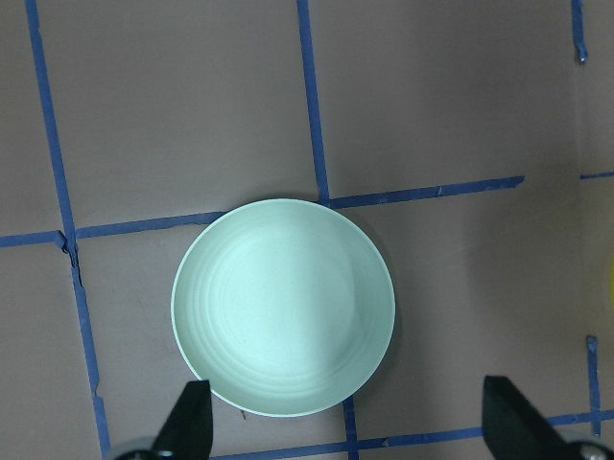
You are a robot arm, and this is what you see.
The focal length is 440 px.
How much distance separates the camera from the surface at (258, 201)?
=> 41.7 centimetres
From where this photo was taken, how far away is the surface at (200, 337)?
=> 41.6 centimetres
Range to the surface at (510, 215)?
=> 41.9 centimetres
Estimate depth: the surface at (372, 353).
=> 41.2 centimetres
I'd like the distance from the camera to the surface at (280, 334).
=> 42.5 centimetres
